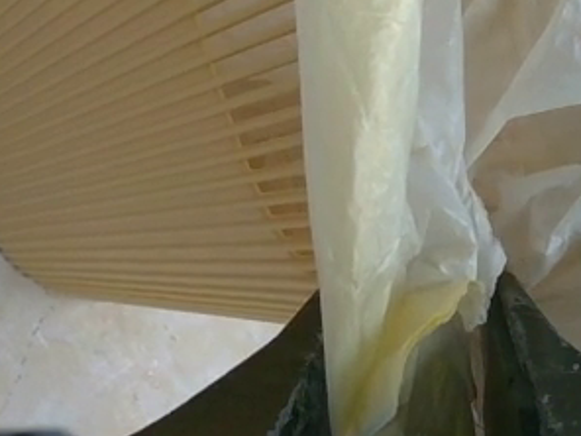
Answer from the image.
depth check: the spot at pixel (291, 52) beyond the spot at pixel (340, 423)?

yes

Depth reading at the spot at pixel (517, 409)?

about 4 inches

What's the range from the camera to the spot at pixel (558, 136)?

about 6 inches

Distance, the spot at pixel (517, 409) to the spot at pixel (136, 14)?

about 6 inches

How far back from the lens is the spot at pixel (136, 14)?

about 8 inches

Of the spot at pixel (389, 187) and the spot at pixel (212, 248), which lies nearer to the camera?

the spot at pixel (389, 187)

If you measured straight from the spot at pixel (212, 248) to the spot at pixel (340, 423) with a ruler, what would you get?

about 5 inches

